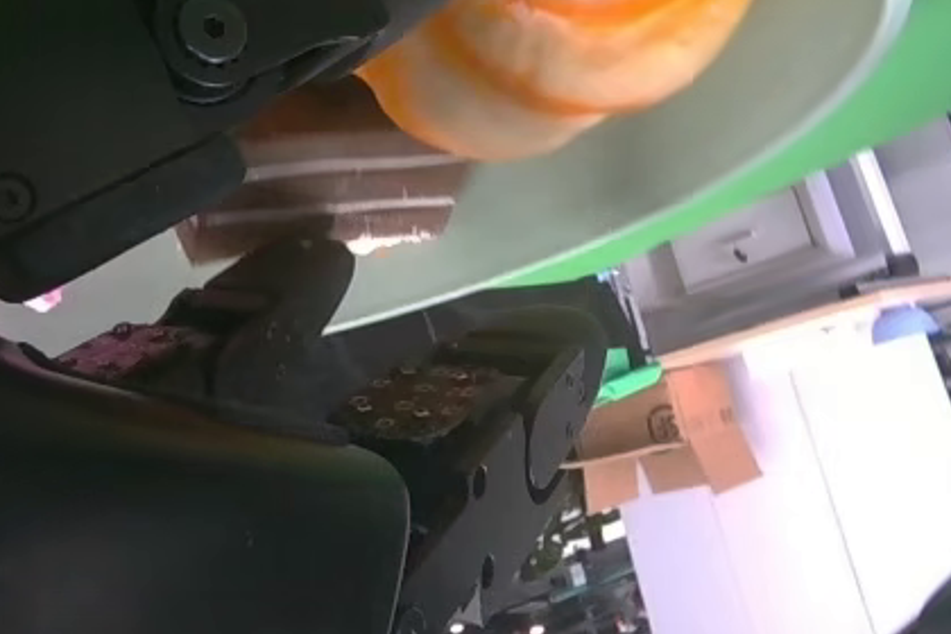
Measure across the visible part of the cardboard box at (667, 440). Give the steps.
Physical size: about 48.0 cm
Edges: (580, 469), (737, 417)
Size in the image = sqrt((737 - 580)^2 + (469 - 417)^2) = 165 px
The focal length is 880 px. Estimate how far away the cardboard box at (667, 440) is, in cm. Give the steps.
Distance from the camera = focal length * physical size / size in the image = 880 * 48.0 / 165 = 256.0 cm
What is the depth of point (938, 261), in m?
2.194
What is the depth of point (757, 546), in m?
2.576
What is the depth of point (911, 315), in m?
2.095
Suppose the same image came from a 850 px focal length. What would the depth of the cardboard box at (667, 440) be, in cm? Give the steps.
Distance from the camera = focal length * physical size / size in the image = 850 * 48.0 / 165 = 247.3 cm
